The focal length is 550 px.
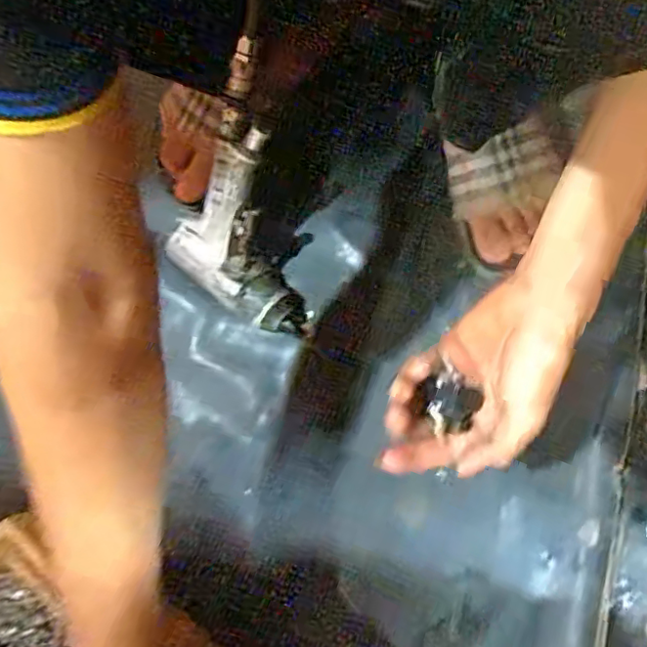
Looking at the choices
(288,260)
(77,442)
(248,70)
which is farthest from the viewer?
(288,260)

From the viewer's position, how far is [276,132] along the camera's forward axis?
456 mm

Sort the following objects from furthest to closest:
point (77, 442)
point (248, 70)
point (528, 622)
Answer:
point (528, 622) > point (248, 70) > point (77, 442)

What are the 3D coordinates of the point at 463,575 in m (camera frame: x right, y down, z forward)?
(0.122, 0.209, 0.489)

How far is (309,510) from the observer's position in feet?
1.700

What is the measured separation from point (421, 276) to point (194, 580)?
316 mm

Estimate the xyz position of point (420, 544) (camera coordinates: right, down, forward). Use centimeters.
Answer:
(8.8, 18.7, 50.2)

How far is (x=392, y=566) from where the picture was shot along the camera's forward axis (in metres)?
0.502

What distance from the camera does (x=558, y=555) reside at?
0.467 m

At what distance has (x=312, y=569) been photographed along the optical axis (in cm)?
51.0

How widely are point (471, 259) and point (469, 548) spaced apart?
0.253 metres

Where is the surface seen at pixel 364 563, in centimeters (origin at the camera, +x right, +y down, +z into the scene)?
(3.9, 20.0, 50.7)

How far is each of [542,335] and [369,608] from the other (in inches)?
12.00

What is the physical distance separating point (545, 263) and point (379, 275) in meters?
0.230

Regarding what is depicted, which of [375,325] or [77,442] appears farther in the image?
[375,325]

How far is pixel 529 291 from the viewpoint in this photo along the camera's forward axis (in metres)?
0.321

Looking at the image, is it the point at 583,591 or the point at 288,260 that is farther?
the point at 288,260

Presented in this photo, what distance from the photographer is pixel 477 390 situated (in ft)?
1.168

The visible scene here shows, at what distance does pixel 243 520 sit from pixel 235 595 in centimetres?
5.5

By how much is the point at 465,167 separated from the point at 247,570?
39.0cm

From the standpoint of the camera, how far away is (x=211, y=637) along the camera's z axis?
496mm

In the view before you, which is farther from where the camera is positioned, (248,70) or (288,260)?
(288,260)

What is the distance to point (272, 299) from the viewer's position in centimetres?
49.9
